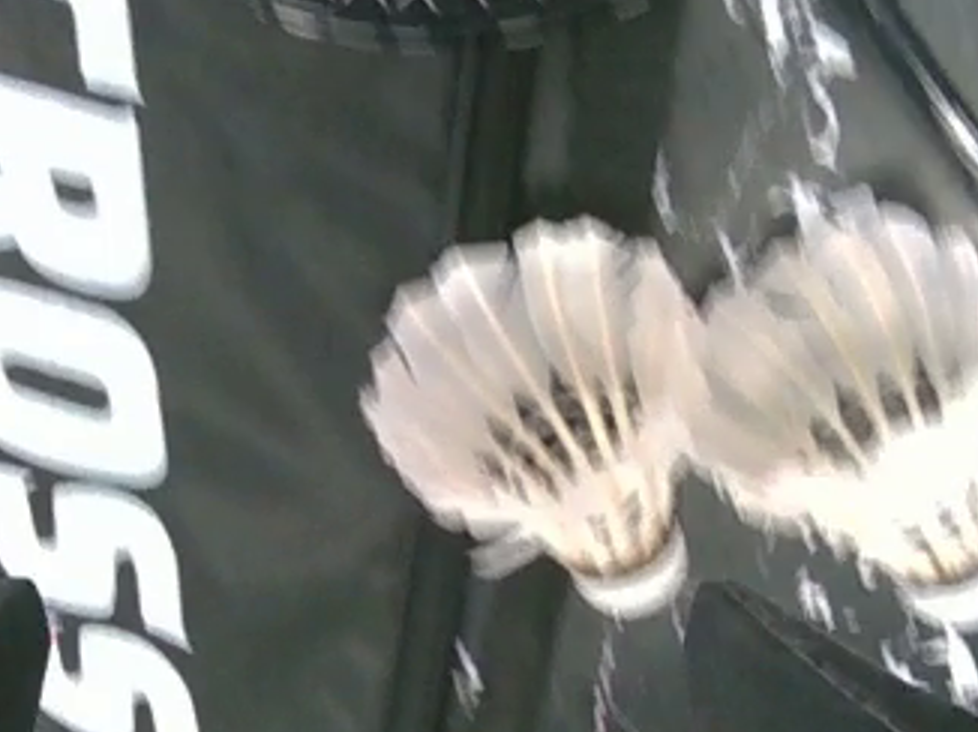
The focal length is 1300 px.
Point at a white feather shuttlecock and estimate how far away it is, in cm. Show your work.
Pixel: (865, 355)
Opposite edges: (856, 199), (856, 553)
Size in the image = 553 - 199 = 354 px
True size ≈ 7.2 cm
Depth = focal length * true size / size in the image = 1300 * 7.2 / 354 = 26.4 cm
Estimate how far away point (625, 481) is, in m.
0.249
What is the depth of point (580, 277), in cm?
24.5
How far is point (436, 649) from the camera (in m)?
0.319
